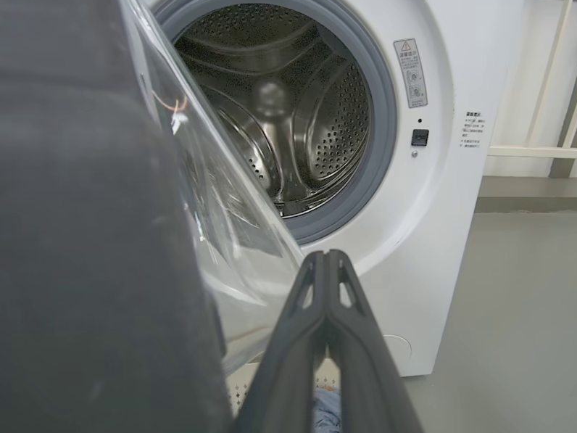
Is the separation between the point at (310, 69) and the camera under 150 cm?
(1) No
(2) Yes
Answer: 2
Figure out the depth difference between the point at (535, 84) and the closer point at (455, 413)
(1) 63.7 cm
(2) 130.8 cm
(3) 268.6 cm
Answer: 1
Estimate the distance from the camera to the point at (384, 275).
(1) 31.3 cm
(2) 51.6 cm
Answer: 2
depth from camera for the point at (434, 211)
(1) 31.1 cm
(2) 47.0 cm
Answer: 2
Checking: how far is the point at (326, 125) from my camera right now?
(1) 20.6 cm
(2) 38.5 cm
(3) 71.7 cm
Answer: 3
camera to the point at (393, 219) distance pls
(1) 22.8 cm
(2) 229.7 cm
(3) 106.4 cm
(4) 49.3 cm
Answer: 4
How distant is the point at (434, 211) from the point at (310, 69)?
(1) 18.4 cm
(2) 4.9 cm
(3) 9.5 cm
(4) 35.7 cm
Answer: 4
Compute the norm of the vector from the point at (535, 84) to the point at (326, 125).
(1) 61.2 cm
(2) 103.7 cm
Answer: 2
